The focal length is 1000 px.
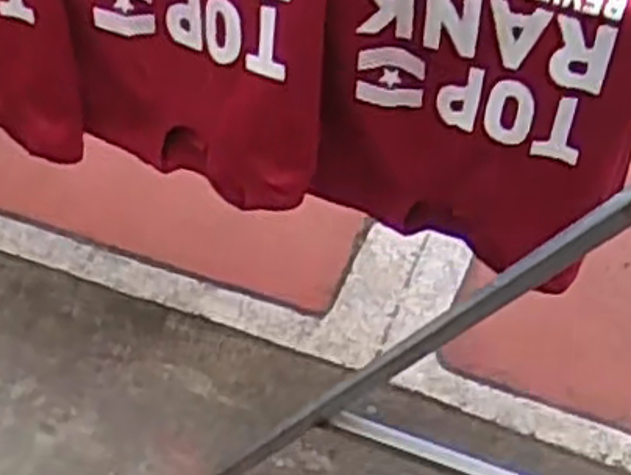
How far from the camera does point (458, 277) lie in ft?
4.925

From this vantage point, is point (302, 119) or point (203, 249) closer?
point (302, 119)

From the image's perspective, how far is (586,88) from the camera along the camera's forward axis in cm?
89.3

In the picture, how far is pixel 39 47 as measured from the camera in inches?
40.28

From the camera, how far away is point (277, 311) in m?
1.425

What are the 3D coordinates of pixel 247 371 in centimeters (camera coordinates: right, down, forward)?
(-9.2, 18.0, 134.6)

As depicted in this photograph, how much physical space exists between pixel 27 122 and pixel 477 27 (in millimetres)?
509

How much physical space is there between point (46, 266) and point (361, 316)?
1.529ft

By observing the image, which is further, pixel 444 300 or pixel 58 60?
pixel 444 300

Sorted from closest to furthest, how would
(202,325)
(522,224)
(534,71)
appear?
(534,71) < (522,224) < (202,325)

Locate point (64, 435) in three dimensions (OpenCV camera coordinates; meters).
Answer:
(-0.330, 0.260, 1.314)

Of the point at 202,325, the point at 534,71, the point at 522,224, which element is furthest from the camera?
the point at 202,325

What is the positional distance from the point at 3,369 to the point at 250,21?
696mm

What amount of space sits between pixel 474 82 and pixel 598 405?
0.634 metres

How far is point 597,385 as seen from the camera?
1.391 m

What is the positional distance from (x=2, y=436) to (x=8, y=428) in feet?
0.042

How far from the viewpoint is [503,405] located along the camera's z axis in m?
1.364

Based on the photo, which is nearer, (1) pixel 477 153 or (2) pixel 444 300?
(1) pixel 477 153

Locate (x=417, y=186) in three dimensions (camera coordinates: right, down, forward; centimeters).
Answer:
(10.0, -5.0, 97.9)

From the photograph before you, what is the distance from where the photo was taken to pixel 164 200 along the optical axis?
4.566 feet

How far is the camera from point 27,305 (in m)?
1.434

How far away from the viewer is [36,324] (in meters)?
1.414

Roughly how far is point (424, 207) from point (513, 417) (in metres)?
0.476
